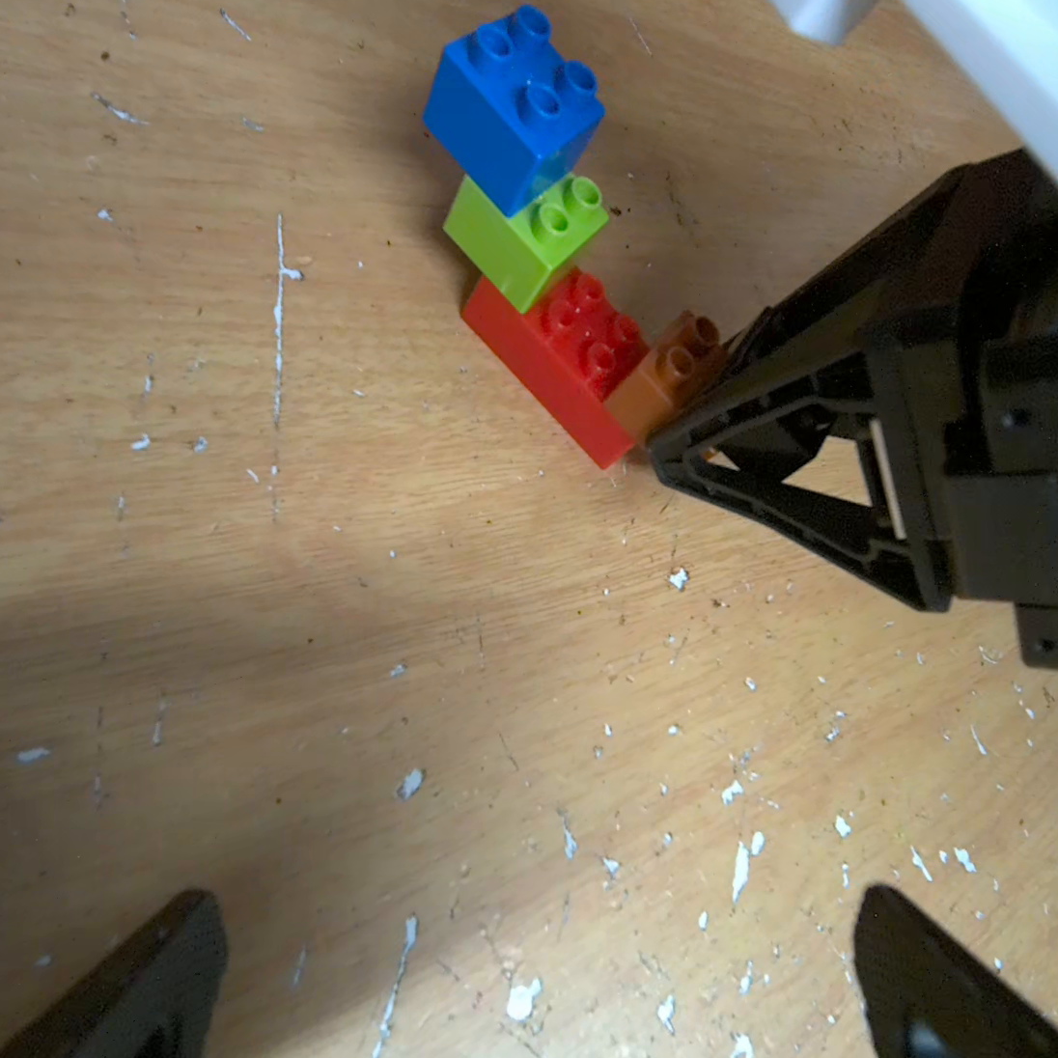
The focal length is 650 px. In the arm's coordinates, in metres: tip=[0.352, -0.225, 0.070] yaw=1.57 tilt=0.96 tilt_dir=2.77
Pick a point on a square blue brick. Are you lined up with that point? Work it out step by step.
Square blue brick: at (512, 111)
Where the gripper would land if lowered vertically: (395, 891)
Error right in the picture ≈ -0.007 m (measured in the arm's xy plane; from this camera angle, the point appears right of the landing spot)
Error up in the picture ≈ 0.149 m
Picture right, in the arm's axes = (cos(yaw), sin(yaw)) = (cos(1.57), sin(1.57)) = (0.001, 1.000)
Picture up, in the arm's axes = (-sin(yaw), cos(yaw)) = (-1.000, 0.001)
Move = error right * picture right + error up * picture up = -0.007 * (0.001, 1.000) + 0.149 * (-1.000, 0.001) = (-0.149, -0.007) m
New position = tip + move = (0.352, -0.225) + (-0.149, -0.007) = (0.203, -0.232) m
Length of the move = sqrt((-0.149)^2 + (-0.007)^2) = 0.149 m
Lined up (within 0.02 m)? 0.149 >= 0.02, so no
